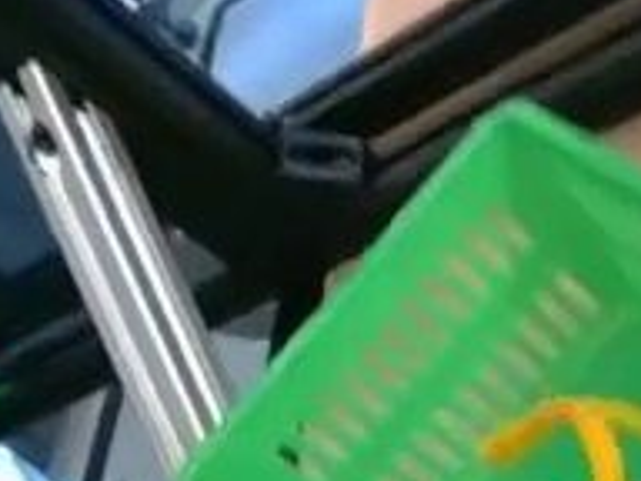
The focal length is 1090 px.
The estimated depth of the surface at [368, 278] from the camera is 9.2 inches.
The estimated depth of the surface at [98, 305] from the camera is 12.2 inches.
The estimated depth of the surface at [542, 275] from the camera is 9.6 inches.
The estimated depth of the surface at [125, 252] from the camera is 12.1 inches.
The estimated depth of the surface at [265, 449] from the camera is 9.4 inches.
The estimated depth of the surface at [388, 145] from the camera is 13.9 inches.
